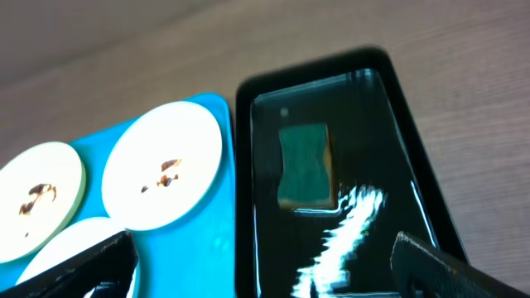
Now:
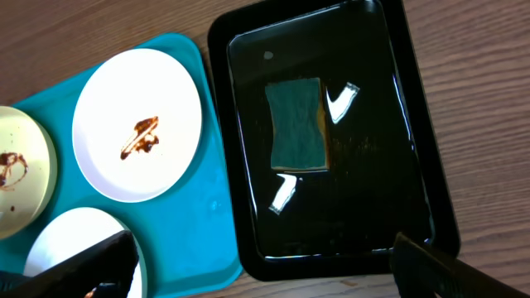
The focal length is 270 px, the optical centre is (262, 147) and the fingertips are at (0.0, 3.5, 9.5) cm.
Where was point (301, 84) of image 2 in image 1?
[311, 128]
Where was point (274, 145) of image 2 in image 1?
[282, 179]
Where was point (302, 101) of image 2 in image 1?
[311, 142]
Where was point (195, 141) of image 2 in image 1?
[210, 178]
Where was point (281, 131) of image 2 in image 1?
[290, 166]
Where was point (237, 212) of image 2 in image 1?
[238, 240]
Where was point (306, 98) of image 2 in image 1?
[314, 139]
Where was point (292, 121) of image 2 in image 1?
[301, 159]
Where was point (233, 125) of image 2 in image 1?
[248, 160]
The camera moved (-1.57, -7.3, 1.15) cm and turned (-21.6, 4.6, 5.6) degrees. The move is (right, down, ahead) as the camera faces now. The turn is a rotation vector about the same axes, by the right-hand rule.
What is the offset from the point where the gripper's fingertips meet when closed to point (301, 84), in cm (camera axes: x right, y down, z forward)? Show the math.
Match in image 1: (311, 128)
Lens distortion: small
With the camera's turn undone = (311, 128) rotated by (21.6, -4.6, -5.6) degrees = (285, 14)
Parallax in y = 14 - 84 = -70 px
Pixels from centre = 14 - 147 = -133 px
Depth = (focal length * move down - pixels from centre * move ahead) / parallax = (270 * (-7.3) - (-133) * 1.15) / (-70) = (-1971 - (-152.95)) / (-70) = -1818.05 / (-70) = 26.0 cm
Right of the camera = (x - centre x) * depth / focal length = (301 - 262) * 26.0 / 270 = 3.8 cm
Down from the camera = (y - centre y) * depth / focal length = (84 - 147) * 26.0 / 270 = -6.1 cm
From the fingertips = (right, down, depth) - fingertips = (3.8, -6.1, 26.0) - (0.0, 3.5, 9.5) = (3.8, -9.6, 16.5) cm
Would closing now pinch that exact spot? no
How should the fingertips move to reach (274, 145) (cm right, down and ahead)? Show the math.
Match in image 1: (282, 179)
Lens distortion: small
With the camera's turn undone = (282, 179) rotated by (21.6, -4.6, -5.6) degrees = (258, 75)
Parallax in y = 75 - 145 = -70 px
Pixels from centre = 75 - 147 = -72 px
Depth = (focal length * move down - pixels from centre * move ahead) / parallax = (270 * (-7.3) - (-72) * 1.15) / (-70) = (-1971 - (-82.8)) / (-70) = -1888.2 / (-70) = 27.0 cm
Right of the camera = (x - centre x) * depth / focal length = (274 - 262) * 27.0 / 270 = 1.2 cm
Down from the camera = (y - centre y) * depth / focal length = (145 - 147) * 27.0 / 270 = -0.2 cm
From the fingertips = (right, down, depth) - fingertips = (1.2, -0.2, 27.0) - (0.0, 3.5, 9.5) = (1.2, -3.7, 17.5) cm
Would closing now pinch that exact spot? no
